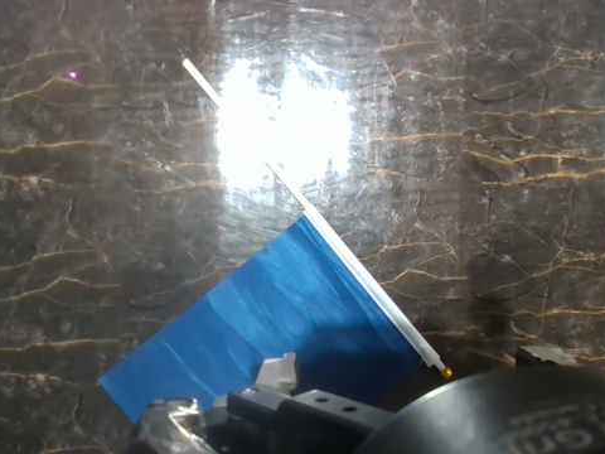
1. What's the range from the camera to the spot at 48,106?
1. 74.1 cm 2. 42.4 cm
2.
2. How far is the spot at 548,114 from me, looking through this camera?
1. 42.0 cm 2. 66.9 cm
1.
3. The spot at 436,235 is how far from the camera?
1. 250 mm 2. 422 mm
2.
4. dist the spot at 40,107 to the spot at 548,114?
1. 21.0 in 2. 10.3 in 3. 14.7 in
3.
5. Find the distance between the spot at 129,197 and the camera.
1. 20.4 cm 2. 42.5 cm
2.
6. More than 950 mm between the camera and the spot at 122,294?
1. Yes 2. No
2.
